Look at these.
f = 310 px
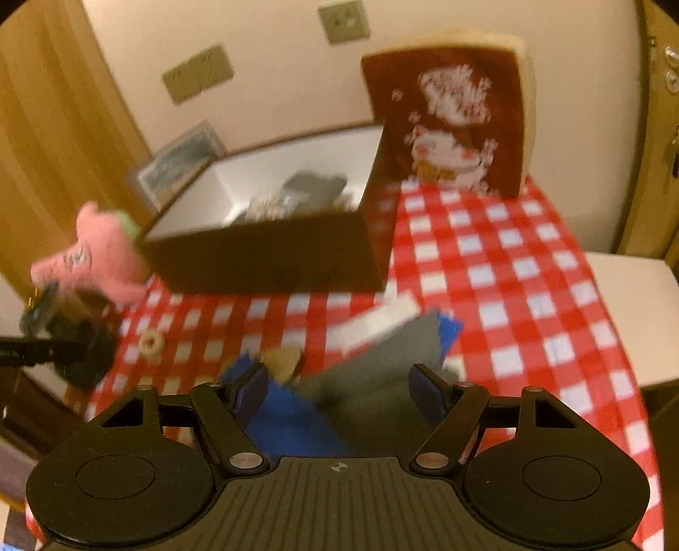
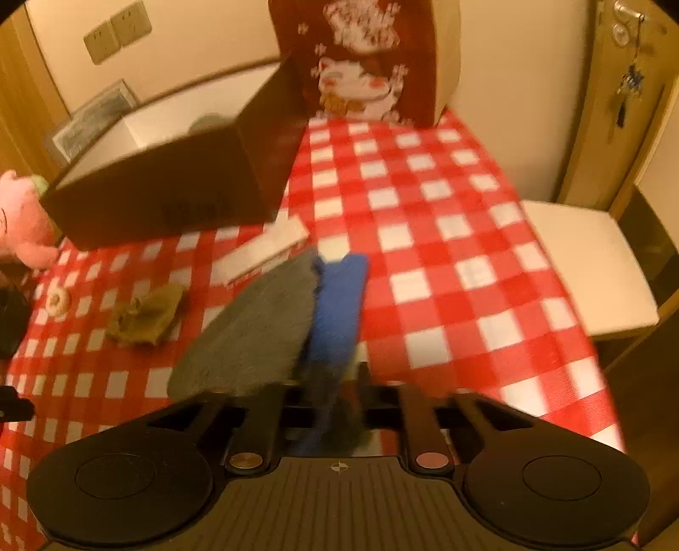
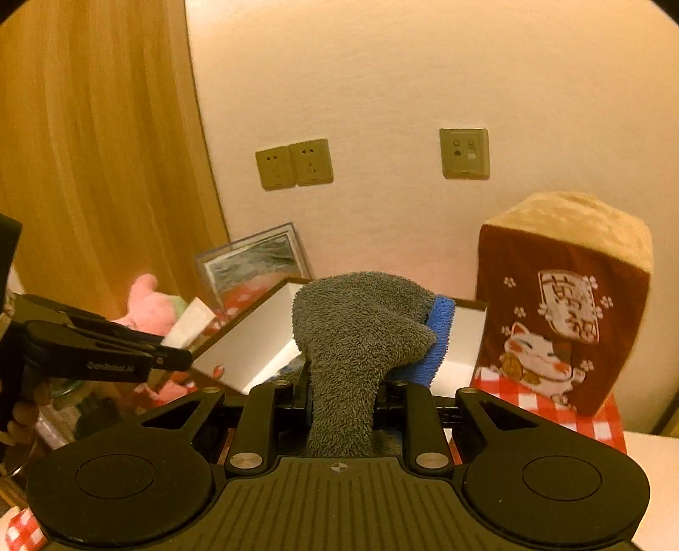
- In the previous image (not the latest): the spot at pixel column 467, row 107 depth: 60.1 cm
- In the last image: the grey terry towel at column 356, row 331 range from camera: 11.2 cm
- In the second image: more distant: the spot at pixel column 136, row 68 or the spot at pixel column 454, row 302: The spot at pixel column 136, row 68
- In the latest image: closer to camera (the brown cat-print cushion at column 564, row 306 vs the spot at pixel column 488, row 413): The spot at pixel column 488, row 413
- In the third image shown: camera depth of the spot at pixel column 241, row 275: 60.6 cm
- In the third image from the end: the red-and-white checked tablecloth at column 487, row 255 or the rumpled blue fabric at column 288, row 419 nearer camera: The rumpled blue fabric
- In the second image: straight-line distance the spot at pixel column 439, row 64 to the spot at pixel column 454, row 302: 29.1 cm
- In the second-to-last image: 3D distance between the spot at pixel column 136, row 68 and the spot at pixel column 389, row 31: 55.3 cm
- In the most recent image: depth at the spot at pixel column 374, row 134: 51.7 cm
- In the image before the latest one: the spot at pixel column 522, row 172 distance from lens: 74.8 cm
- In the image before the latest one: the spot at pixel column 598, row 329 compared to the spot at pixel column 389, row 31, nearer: The spot at pixel column 389, row 31
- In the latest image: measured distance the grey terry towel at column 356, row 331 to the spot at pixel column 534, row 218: 32.9 cm
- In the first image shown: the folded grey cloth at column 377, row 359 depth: 27.2 cm
